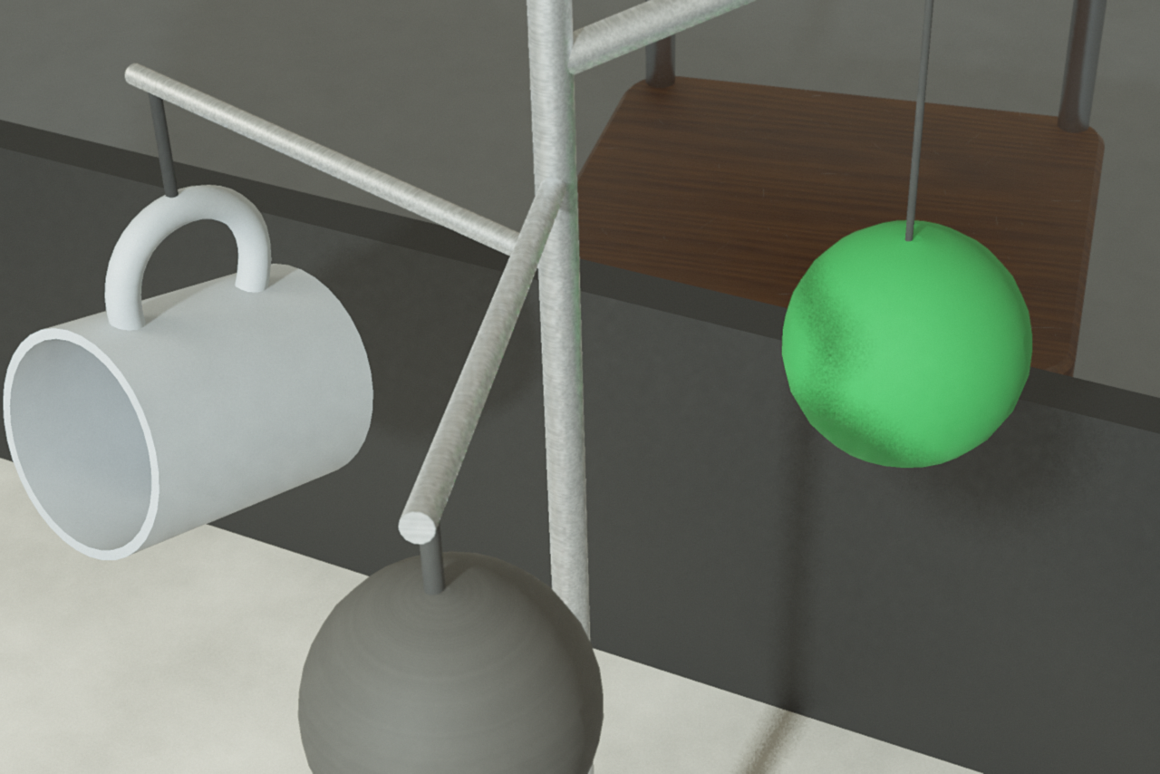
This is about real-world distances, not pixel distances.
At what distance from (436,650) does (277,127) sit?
0.730ft

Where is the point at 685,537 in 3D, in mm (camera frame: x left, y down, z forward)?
(-41, 59, 767)

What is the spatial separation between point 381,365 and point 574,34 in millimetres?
367

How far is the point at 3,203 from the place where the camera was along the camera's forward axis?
0.84 meters

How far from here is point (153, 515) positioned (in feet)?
1.82

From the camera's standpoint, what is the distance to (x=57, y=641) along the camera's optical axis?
83.8cm

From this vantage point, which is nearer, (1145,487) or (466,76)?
(1145,487)

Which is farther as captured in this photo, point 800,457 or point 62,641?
point 62,641

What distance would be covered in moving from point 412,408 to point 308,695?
0.45 meters

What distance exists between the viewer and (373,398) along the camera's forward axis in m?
0.80

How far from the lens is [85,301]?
852mm

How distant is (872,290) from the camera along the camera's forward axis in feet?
1.65

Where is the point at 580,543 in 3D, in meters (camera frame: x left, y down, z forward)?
(0.000, 0.041, 0.519)

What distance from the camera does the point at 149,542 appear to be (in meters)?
0.56

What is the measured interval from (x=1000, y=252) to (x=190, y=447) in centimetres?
113.2

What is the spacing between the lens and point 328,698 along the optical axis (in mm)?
339

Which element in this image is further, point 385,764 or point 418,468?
point 418,468
